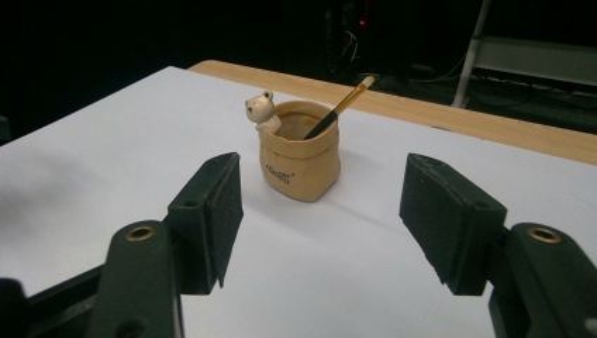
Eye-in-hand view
**I'm trying to figure out if the spot at (373, 144) or the spot at (445, 237) is closer to the camera. Which? Format: JSON**
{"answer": "spot at (445, 237)"}

**I'm trying to figure out if the spot at (565, 119) or the spot at (303, 148) is closer to the camera. Which? Format: JSON**
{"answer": "spot at (303, 148)"}

**I'm trying to figure out if the spot at (579, 221) or the spot at (137, 185) is closer to the camera. Which? Format: JSON**
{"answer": "spot at (579, 221)"}

**At what distance from the camera does the spot at (83, 235) appear (mm)? No need to be exact. Format: JSON**
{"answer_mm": 310}

